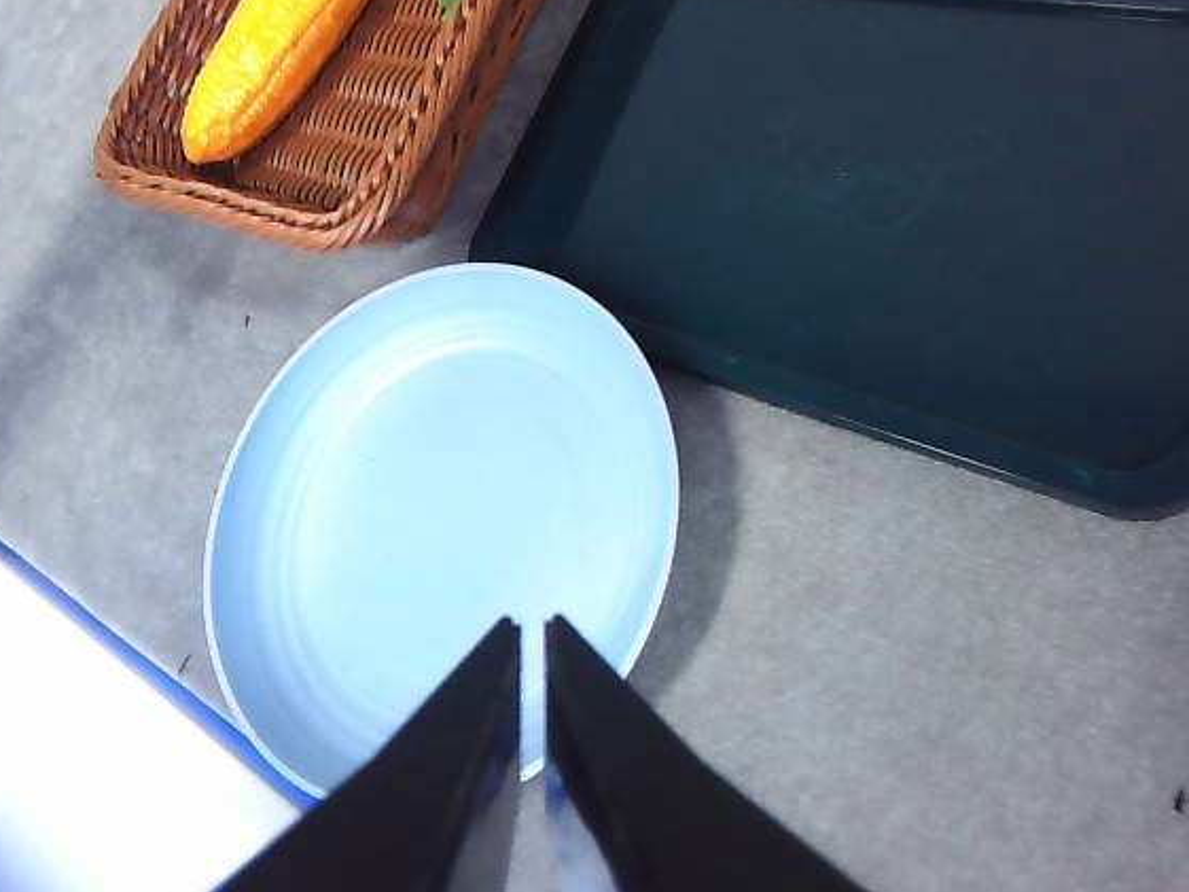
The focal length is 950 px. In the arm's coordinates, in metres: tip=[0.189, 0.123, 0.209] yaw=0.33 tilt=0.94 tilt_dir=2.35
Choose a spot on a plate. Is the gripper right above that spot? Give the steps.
Plate: pixel (450, 505)
Where the gripper would land: (860, 771)
Error right in the picture ~ -0.136 m
Error up in the picture ~ 0.099 m
Picture right, in the arm's axes = (cos(yaw), sin(yaw)) = (cos(0.33), sin(0.33)) = (0.946, 0.324)
Picture up, in the arm's axes = (-sin(yaw), cos(yaw)) = (-0.324, 0.946)
Move = error right * picture right + error up * picture up = -0.136 * (0.946, 0.324) + 0.099 * (-0.324, 0.946) = (-0.161, 0.050) m
Target = tip + move = (0.189, 0.123) + (-0.161, 0.050) = (0.028, 0.173) m
Distance to move = sqrt((-0.161)**2 + 0.050**2) = 0.169 m
Lined up (within 0.02 m)? 0.169 >= 0.02, so no
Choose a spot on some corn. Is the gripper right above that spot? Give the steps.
Corn: pixel (282, 28)
Where the gripper would land: (860, 771)
Error right in the picture ~ -0.195 m
Error up in the picture ~ 0.316 m
Picture right, in the arm's axes = (cos(yaw), sin(yaw)) = (cos(0.33), sin(0.33)) = (0.946, 0.324)
Picture up, in the arm's axes = (-sin(yaw), cos(yaw)) = (-0.324, 0.946)
Move = error right * picture right + error up * picture up = -0.195 * (0.946, 0.324) + 0.316 * (-0.324, 0.946) = (-0.287, 0.236) m
Target = tip + move = (0.189, 0.123) + (-0.287, 0.236) = (-0.098, 0.359) m
Distance to move = sqrt((-0.287)**2 + 0.236**2) = 0.372 m
Lined up (within 0.02 m)? 0.372 >= 0.02, so no
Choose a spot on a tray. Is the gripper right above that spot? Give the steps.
Tray: pixel (893, 206)
Where the gripper would land: (860, 771)
Error right in the picture ~ 0.038 m
Error up in the picture ~ 0.170 m
Picture right, in the arm's axes = (cos(yaw), sin(yaw)) = (cos(0.33), sin(0.33)) = (0.946, 0.324)
Picture up, in the arm's axes = (-sin(yaw), cos(yaw)) = (-0.324, 0.946)
Move = error right * picture right + error up * picture up = 0.038 * (0.946, 0.324) + 0.170 * (-0.324, 0.946) = (-0.019, 0.173) m
Target = tip + move = (0.189, 0.123) + (-0.019, 0.173) = (0.170, 0.296) m
Distance to move = sqrt((-0.019)**2 + 0.173**2) = 0.174 m
Lined up (within 0.02 m)? 0.174 >= 0.02, so no
